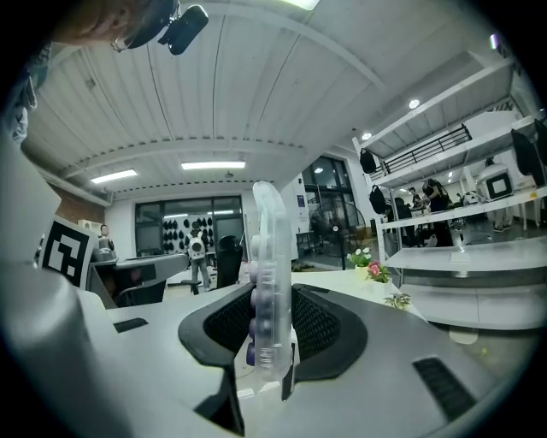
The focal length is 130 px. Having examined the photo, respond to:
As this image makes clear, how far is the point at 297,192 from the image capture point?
15.279 ft

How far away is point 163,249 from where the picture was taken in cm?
305.7

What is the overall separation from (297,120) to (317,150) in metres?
0.80

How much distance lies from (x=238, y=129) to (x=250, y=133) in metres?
0.24

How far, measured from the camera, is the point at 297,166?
3.07 m

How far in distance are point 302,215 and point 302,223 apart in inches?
12.16

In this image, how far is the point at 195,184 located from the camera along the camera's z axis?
338.6cm

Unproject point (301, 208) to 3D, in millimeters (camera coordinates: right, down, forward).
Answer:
(954, -443, 4568)

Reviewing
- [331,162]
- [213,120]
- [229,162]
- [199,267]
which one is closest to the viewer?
[213,120]

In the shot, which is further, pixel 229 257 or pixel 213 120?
pixel 213 120

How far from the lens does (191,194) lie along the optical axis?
347.2 cm

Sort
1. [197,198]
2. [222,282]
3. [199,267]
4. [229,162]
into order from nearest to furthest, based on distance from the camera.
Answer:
[222,282]
[229,162]
[199,267]
[197,198]

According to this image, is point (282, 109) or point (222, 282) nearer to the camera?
point (222, 282)

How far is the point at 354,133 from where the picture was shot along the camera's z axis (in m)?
4.72

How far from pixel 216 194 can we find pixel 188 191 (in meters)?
0.86

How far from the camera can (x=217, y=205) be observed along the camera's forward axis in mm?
3848

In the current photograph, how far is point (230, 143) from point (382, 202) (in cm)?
235.0

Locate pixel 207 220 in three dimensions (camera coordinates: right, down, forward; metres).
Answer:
(-2.065, -0.010, 3.682)

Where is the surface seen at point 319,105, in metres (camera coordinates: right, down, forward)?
(0.669, -1.731, 1.503)

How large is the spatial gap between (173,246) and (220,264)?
10.832ft

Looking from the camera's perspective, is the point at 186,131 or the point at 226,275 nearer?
the point at 226,275

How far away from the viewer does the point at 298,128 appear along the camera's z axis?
1995mm

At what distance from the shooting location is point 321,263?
110.64 inches
